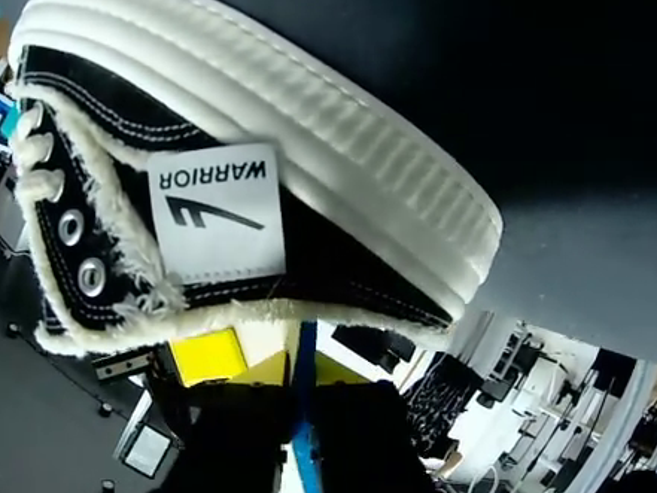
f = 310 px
Looking at this photo, is the point at <93, 52> farther from the camera than the point at <124, 401>? Reply YES or NO.
NO.
From the camera, how far is the point at <486, 265>?
9.5 cm.
the point at <402, 185> further than 10 cm from cam
Reply YES or NO.
NO.
